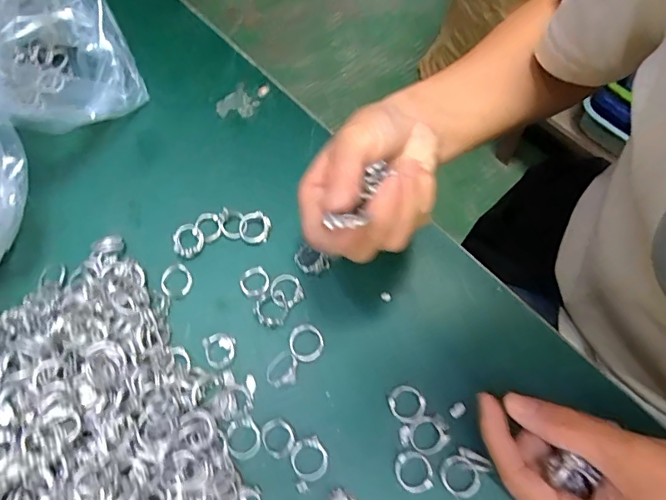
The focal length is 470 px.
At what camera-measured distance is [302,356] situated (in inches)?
11.86

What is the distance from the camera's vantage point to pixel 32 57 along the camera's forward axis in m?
0.41

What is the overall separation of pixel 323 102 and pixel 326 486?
109.1 cm

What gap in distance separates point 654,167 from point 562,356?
0.411ft

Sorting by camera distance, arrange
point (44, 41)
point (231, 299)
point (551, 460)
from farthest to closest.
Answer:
point (44, 41)
point (231, 299)
point (551, 460)

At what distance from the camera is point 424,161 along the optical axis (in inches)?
10.71

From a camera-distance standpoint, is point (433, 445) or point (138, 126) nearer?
point (433, 445)

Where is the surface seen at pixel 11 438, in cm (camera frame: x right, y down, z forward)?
(-16.6, 9.7, 24.0)

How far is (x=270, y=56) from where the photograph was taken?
1.25m

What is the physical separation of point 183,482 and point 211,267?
0.453ft

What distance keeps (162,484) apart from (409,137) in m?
0.24

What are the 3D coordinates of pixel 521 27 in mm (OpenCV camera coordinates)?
(136, -160, 342)

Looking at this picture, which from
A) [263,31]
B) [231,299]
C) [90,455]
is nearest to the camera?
[90,455]

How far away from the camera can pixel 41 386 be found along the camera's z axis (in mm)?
255

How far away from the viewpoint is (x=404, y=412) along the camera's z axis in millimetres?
284

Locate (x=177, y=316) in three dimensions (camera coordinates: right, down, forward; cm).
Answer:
(-10.6, 4.5, 32.0)

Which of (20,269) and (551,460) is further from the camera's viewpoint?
(20,269)

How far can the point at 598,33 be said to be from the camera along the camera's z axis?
0.27m

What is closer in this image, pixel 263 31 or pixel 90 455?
pixel 90 455

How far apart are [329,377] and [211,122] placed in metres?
0.23

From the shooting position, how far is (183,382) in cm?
28.5

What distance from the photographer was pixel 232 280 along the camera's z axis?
32.7 centimetres

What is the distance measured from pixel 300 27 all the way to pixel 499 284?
1285 millimetres
